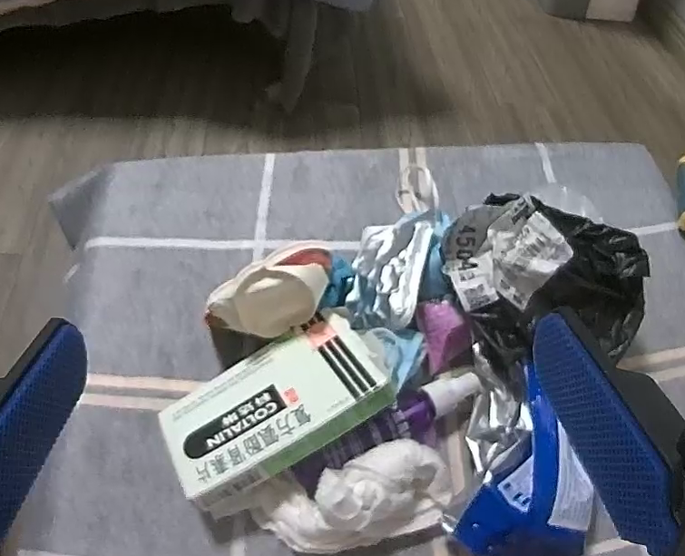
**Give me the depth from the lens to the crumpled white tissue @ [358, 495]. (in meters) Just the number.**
0.289

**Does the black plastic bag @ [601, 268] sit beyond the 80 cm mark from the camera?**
no

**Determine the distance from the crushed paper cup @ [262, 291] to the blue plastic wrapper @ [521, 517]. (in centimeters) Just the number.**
18.9

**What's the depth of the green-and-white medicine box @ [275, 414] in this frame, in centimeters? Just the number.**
30.3

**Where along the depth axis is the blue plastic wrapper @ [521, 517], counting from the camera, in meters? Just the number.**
0.259

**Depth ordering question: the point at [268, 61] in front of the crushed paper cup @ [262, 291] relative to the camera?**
no

